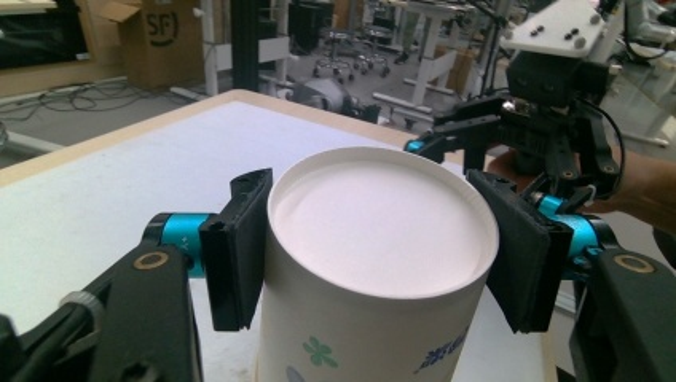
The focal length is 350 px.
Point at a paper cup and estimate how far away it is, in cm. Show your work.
Location: (383, 234)
Opposite edges: (267, 261), (485, 276)
Size in the image = √((485 − 267)² + (276 − 261)²) = 219 px
True size ≈ 5.0 cm
Distance = focal length × true size / size in the image = 350 × 5.0 / 219 = 8.0 cm
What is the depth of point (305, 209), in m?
0.091
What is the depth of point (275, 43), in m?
2.468
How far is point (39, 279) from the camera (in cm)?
25.7
